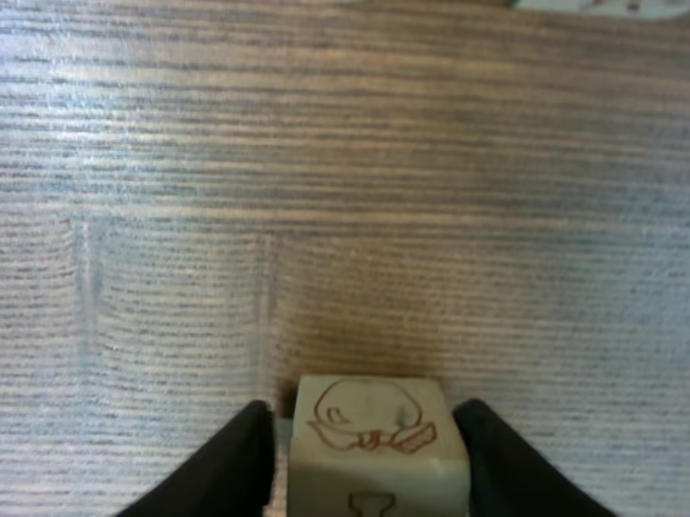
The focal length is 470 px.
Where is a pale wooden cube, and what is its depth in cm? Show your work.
Position in the image: (377, 447)
Endpoints: (291, 446), (463, 446)
Apparent span = 463 - 291 = 172 px
Physical span: about 2.9 cm
Depth = focal length * physical span / apparent span = 470 * 2.9 / 172 = 7.9 cm
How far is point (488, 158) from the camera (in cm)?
9.5
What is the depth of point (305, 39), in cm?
8.8
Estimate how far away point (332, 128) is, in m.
0.09
